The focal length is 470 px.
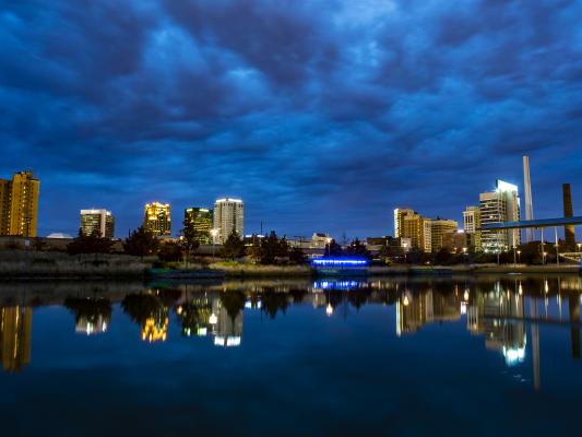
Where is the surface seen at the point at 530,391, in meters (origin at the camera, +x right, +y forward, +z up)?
(5.16, 10.17, -3.74)

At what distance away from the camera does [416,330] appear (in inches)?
783

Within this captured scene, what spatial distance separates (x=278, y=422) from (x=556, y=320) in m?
18.8

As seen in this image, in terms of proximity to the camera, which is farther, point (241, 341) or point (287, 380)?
point (241, 341)

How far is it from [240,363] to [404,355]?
5032 mm

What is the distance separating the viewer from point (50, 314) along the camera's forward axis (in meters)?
24.6

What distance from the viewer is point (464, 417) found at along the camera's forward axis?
8.57 m

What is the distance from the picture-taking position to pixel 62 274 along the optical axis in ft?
200

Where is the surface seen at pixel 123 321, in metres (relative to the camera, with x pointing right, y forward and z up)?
(-7.80, 21.96, -4.83)

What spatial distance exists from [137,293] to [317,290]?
19.4 metres

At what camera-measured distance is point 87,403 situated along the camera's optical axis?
9478 millimetres

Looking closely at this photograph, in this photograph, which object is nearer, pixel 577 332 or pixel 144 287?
pixel 577 332

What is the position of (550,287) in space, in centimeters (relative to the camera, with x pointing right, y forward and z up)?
(2863, 5187, -767)

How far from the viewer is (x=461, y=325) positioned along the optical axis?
69.4ft

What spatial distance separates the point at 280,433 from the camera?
308 inches

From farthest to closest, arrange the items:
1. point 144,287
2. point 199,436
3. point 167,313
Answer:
point 144,287 > point 167,313 > point 199,436

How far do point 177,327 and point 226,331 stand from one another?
2.41m

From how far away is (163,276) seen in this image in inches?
2617

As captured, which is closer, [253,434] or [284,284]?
[253,434]

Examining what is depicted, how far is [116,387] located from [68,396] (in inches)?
41.2

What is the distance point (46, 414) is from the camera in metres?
8.76

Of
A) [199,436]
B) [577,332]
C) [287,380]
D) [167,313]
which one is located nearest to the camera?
[199,436]

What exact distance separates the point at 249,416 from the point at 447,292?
4003cm
